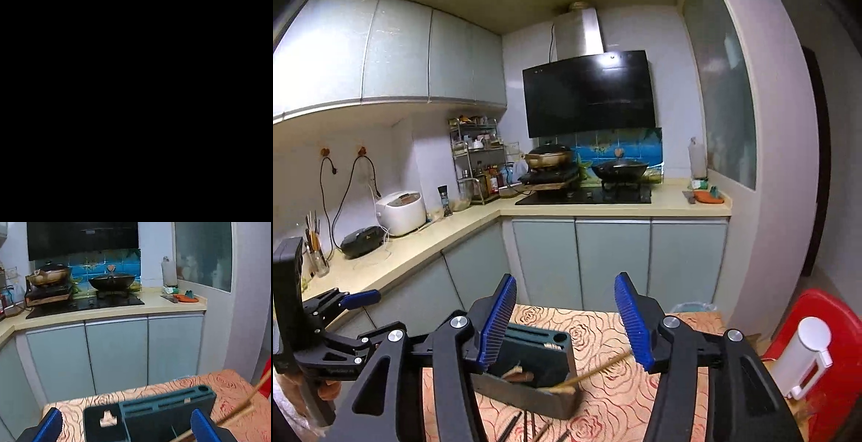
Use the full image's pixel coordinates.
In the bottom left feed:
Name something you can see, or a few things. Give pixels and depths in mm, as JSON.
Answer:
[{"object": "dark green utensil holder", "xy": [150, 433], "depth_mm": 256}]

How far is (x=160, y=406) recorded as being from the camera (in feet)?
0.829

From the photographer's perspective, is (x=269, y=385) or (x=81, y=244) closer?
(x=269, y=385)

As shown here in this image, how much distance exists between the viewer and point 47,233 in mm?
1137

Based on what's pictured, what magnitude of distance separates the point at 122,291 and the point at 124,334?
0.391m

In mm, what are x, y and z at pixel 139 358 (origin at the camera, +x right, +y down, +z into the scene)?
(26, 167, 1165)

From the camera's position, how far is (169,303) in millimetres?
1152

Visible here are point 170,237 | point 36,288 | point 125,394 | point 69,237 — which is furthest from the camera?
point 170,237

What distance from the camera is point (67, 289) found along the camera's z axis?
107.6cm

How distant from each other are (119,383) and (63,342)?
464 mm

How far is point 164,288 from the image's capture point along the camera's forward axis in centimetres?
154.1

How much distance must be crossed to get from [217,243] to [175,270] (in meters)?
0.589

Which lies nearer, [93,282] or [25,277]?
[93,282]

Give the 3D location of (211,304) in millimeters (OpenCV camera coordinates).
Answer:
(463, -178, 1072)

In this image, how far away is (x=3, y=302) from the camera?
111.7 centimetres

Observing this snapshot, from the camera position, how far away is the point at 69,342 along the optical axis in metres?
1.032

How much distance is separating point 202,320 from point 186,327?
0.403 feet

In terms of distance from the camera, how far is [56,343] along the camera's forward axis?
3.330 ft
